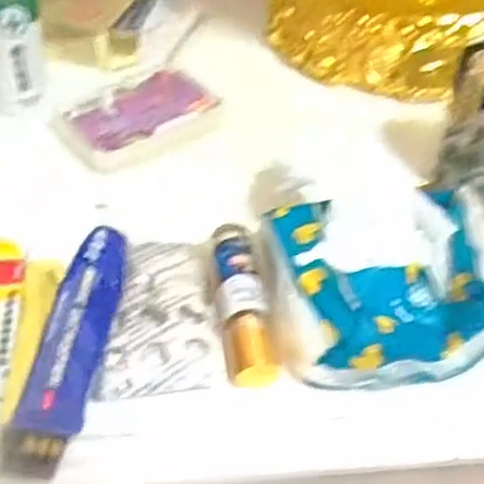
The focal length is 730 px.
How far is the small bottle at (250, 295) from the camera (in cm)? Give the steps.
Edge pixels: (225, 224), (258, 387)
Real size ≈ 7.6 cm
Size in pixels = √((258 - 225)² + (387 - 224)²) = 166 px
Distance = focal length × real size / size in pixels = 730 × 7.6 / 166 = 33.4 cm
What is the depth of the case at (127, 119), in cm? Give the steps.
Edge pixels: (68, 148), (207, 88)
Real size ≈ 8.8 cm
Size in pixels = √((207 - 68)² + (148 - 88)²) = 151 px
Distance = focal length × real size / size in pixels = 730 × 8.8 / 151 = 42.5 cm
